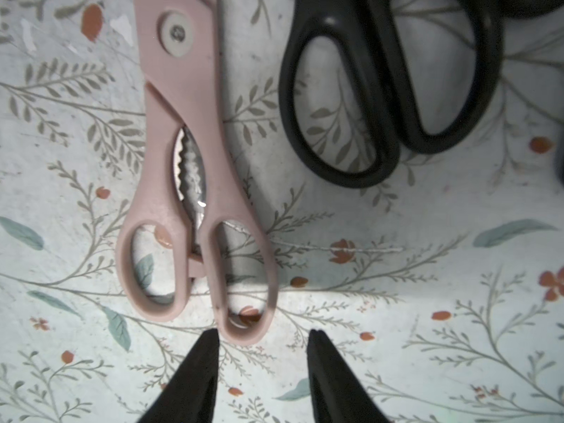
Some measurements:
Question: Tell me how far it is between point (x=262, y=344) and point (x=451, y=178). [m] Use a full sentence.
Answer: The real-world distance between point (x=262, y=344) and point (x=451, y=178) is approximately 0.120 meters.

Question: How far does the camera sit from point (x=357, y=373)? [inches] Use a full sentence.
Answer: The camera sees point (x=357, y=373) at a depth of 5.6 inches.

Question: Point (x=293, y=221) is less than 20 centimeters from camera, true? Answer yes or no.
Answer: yes

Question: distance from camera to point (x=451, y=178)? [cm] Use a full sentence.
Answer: In camera coordinates, point (x=451, y=178) has a depth of 10.2 centimeters.

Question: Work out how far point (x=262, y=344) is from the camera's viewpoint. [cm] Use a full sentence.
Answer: The camera is separated from point (x=262, y=344) by 13.5 centimeters.

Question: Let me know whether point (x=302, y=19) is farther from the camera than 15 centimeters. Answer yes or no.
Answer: no

